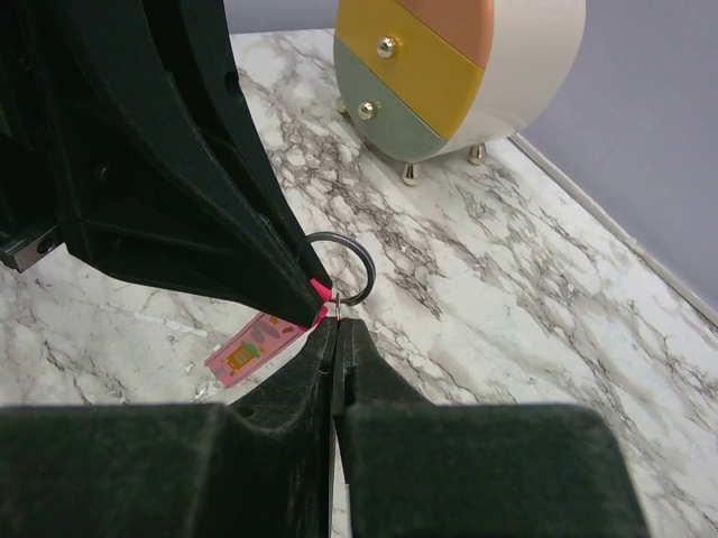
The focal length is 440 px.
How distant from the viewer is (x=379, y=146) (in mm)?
545

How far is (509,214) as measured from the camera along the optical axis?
22.43 inches

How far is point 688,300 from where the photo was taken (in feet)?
1.820

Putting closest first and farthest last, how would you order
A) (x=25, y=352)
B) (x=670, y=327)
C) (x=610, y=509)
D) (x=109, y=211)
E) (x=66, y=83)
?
(x=610, y=509) < (x=66, y=83) < (x=109, y=211) < (x=25, y=352) < (x=670, y=327)

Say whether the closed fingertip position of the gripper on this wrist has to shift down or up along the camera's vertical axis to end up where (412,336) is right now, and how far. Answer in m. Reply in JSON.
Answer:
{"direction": "down", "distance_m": 0.044}

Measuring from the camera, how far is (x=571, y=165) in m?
0.661

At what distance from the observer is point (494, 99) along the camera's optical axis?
448 mm

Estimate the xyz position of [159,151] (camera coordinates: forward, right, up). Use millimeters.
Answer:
(111, -51, 30)

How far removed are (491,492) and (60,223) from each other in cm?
15.6

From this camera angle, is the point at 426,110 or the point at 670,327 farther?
the point at 670,327

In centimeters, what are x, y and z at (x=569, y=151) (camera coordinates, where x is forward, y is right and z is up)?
(65.7, 31.2, 17.9)

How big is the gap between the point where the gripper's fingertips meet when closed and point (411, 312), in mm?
292

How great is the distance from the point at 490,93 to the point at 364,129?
0.173 meters

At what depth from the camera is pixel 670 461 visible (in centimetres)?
40.4

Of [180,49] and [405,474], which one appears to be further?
[180,49]

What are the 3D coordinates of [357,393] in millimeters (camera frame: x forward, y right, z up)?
(83, -1, -23)

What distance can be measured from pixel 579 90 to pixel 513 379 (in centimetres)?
44.0

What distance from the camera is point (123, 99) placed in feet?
0.333

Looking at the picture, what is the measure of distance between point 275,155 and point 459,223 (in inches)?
9.26

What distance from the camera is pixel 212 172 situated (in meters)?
0.125

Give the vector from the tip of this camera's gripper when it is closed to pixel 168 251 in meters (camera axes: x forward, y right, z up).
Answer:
(0.008, -0.062, 0.025)

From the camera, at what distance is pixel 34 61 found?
98 millimetres

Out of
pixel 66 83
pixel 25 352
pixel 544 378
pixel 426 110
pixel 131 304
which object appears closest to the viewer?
pixel 66 83

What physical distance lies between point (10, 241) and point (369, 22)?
0.457 meters

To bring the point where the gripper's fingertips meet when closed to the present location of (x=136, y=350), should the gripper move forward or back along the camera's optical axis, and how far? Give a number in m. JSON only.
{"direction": "forward", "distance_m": 0.196}

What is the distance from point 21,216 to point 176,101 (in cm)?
6.7

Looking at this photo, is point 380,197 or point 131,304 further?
point 380,197
